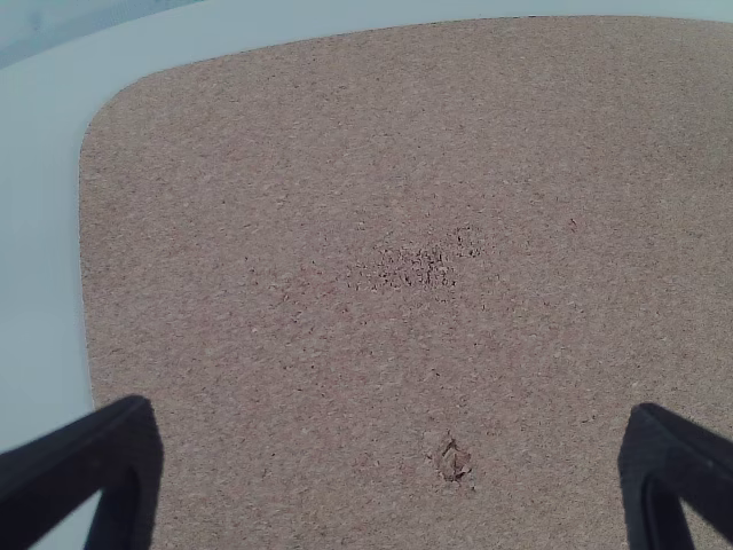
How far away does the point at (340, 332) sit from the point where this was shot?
217mm
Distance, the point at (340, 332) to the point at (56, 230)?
127mm
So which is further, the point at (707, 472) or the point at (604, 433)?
The point at (604, 433)
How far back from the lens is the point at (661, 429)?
81mm
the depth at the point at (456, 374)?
215mm
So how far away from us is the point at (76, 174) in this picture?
235mm
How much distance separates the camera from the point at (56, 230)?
225mm
